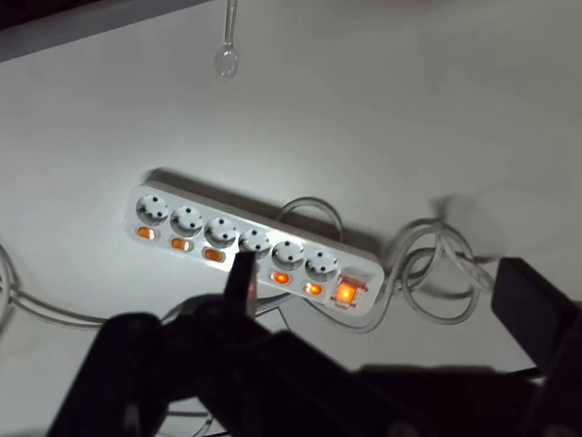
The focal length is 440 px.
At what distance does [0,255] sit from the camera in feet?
1.900

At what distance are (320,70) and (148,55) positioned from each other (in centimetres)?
19.9

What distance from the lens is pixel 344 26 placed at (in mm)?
506

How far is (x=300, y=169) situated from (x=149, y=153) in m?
0.185

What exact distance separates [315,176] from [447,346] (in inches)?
11.84

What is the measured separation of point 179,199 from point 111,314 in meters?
0.211

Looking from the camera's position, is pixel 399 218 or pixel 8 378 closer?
pixel 399 218

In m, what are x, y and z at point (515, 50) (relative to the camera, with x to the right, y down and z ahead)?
(0.258, -0.193, 0.511)

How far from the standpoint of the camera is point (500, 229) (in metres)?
0.567

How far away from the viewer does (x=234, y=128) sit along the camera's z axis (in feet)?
1.761

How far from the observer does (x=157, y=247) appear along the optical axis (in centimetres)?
53.8

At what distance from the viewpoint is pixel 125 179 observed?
554mm

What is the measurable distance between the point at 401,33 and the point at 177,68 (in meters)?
0.261

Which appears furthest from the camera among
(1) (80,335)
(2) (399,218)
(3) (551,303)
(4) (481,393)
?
(1) (80,335)

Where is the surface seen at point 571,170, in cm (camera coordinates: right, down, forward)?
(34.6, -5.9, 54.6)

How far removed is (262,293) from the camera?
0.591 metres

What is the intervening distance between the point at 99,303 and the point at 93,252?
7.2 centimetres

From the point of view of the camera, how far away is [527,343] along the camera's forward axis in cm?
13.8

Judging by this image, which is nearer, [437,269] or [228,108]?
[228,108]

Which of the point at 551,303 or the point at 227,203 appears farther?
the point at 227,203

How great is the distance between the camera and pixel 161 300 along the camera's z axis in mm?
599

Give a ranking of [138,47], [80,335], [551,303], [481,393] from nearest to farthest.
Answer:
[481,393] < [551,303] < [138,47] < [80,335]

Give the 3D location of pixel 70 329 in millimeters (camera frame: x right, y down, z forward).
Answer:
(-303, 152, 612)
